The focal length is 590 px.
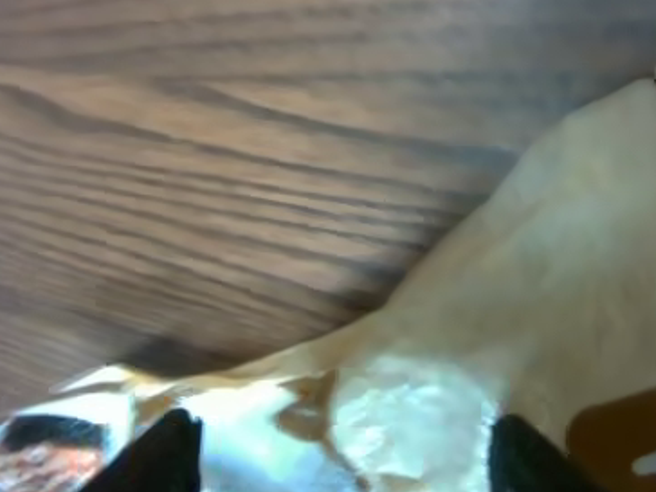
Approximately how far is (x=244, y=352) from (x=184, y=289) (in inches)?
0.96

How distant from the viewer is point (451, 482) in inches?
4.17

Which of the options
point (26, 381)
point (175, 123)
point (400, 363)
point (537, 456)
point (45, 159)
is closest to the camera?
point (537, 456)

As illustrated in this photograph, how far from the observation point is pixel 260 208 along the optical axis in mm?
146

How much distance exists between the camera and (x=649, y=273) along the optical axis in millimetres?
84

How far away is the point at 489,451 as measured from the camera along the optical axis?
0.320ft

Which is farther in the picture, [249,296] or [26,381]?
[26,381]

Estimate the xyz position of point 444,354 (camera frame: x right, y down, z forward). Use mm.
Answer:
(20, 18, 100)

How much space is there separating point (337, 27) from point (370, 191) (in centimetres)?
3.6

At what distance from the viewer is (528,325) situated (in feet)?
0.304

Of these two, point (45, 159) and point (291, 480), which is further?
point (45, 159)

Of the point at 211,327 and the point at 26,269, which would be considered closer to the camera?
the point at 211,327

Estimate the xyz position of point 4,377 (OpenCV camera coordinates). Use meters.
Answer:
(-0.116, 0.047, 0.218)

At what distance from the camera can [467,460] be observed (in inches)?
4.04

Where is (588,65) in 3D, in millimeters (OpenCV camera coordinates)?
(48, -33, 104)

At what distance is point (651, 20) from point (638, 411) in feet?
0.217

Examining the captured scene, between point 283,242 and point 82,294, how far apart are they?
78 mm

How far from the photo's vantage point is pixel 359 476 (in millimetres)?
117

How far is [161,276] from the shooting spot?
6.64 inches

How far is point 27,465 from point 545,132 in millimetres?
162

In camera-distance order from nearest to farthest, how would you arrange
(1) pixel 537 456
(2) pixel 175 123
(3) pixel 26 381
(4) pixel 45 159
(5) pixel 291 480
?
1. (1) pixel 537 456
2. (5) pixel 291 480
3. (2) pixel 175 123
4. (4) pixel 45 159
5. (3) pixel 26 381

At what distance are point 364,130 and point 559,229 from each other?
53 mm

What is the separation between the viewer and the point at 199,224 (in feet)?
0.516
